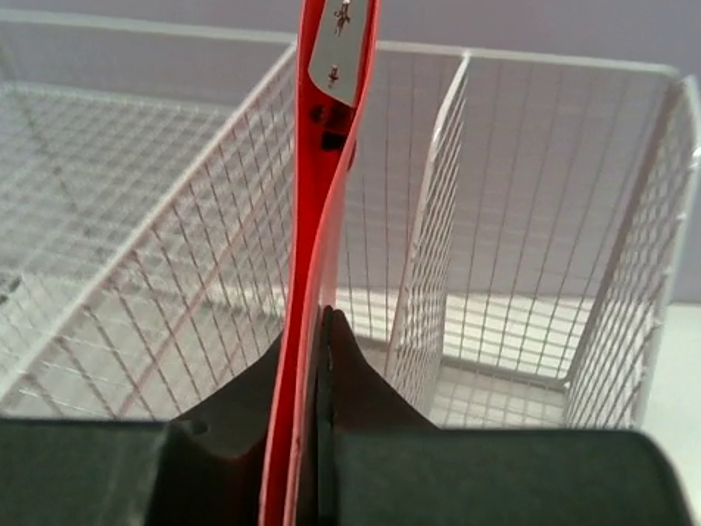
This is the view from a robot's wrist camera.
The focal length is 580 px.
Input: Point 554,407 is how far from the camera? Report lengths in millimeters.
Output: approximately 413 millimetres
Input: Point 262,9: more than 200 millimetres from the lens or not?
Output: yes
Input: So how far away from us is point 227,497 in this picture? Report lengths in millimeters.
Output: approximately 47 millimetres
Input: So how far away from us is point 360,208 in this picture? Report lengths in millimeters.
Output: approximately 446 millimetres
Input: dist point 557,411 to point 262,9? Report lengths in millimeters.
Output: approximately 334 millimetres
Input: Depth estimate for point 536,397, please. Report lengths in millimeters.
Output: approximately 420 millimetres
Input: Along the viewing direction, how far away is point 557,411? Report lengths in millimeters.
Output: approximately 410 millimetres
